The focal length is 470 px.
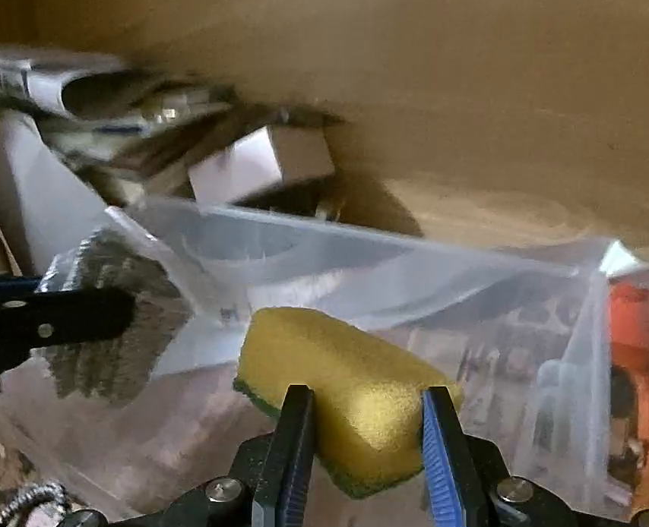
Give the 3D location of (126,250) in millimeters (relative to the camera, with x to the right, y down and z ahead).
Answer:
(-77, -6, 172)

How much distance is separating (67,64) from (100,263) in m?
0.182

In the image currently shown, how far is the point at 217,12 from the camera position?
0.309 meters

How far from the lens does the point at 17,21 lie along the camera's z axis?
0.372 metres

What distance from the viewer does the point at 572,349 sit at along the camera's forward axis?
0.631ft

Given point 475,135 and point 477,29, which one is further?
point 475,135

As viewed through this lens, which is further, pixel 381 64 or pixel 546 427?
pixel 381 64

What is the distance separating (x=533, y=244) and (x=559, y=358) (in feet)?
0.365

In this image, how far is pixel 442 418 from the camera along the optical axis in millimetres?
98

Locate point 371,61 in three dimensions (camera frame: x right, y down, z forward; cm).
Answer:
(2.8, -13.0, 28.1)

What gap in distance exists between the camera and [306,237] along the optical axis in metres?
0.238

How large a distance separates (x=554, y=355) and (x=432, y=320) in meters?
0.074

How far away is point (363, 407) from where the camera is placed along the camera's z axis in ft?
0.369

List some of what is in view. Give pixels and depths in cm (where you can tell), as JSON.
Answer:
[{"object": "wooden shelf", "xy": [605, 127], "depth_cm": 23.0}, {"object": "clear plastic bin", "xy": [377, 249]}, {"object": "yellow sponge", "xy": [346, 386], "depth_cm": 11.7}, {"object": "bagged cord", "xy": [118, 370]}]

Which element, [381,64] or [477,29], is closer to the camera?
[477,29]

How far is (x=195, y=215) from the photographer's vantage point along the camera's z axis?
272 mm

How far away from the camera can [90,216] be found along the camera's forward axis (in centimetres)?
28.5

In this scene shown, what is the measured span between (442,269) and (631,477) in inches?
5.46
